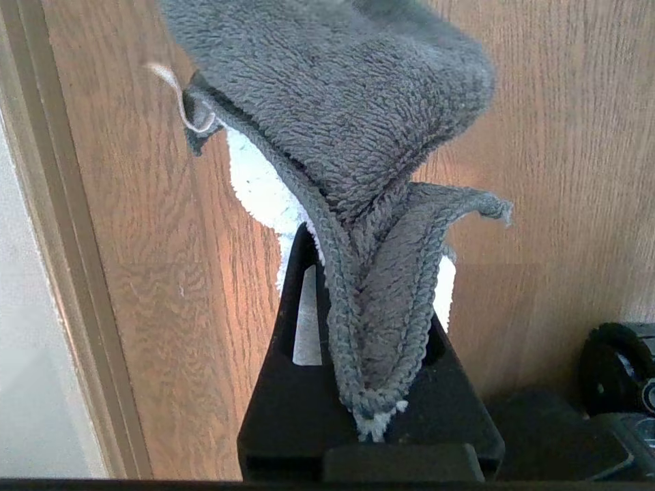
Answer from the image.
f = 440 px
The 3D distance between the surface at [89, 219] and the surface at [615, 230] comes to 573 mm.
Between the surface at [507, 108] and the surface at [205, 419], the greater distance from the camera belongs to the surface at [205, 419].
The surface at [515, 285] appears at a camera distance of 525 mm.
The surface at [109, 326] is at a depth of 519 mm.
